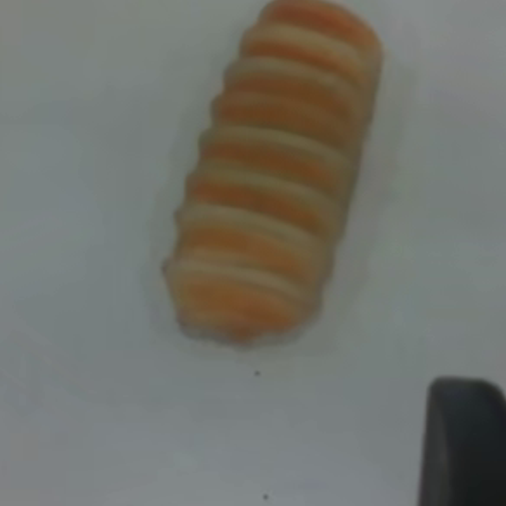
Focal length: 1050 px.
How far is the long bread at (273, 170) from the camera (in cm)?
41.1
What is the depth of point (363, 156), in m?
0.44
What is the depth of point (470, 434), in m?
0.11
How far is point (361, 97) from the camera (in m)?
0.42
